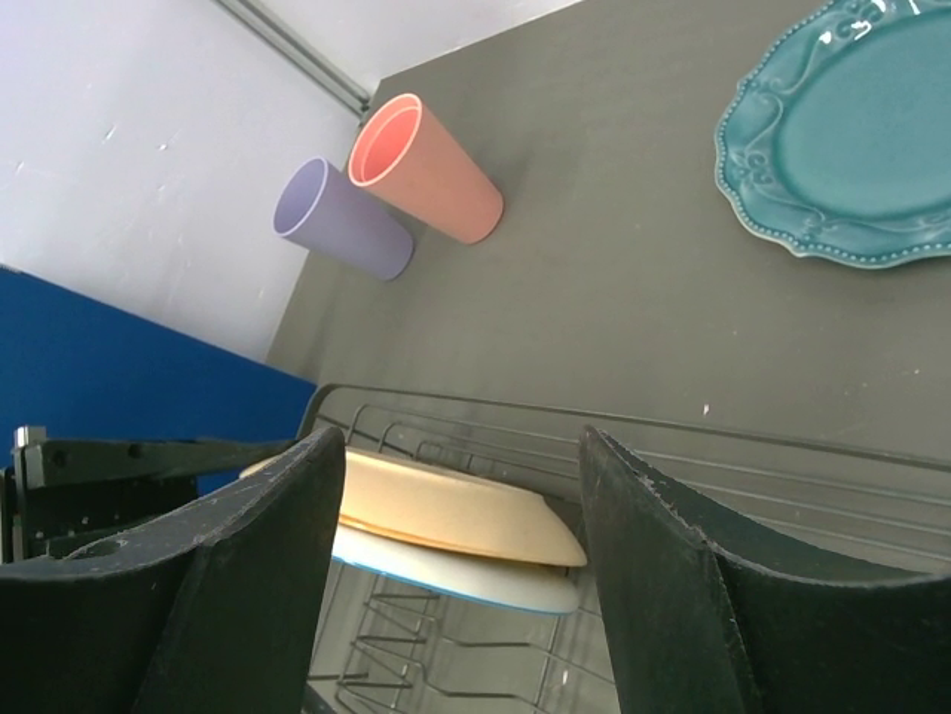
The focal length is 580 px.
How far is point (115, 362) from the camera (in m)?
0.517
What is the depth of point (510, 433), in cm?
45.2
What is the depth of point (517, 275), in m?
0.508
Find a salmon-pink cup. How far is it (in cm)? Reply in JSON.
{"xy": [407, 159], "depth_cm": 45.7}
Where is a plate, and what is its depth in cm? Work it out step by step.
Location: (520, 586)
Edge pixels: (451, 595), (460, 554)
Span in the image = √((460 − 451)² + (595 − 554)²) = 42 px
Actual span ≈ 1.8 cm
Depth = focal length × actual span ÷ span in the image = 580 × 1.8 ÷ 42 = 24.9 cm
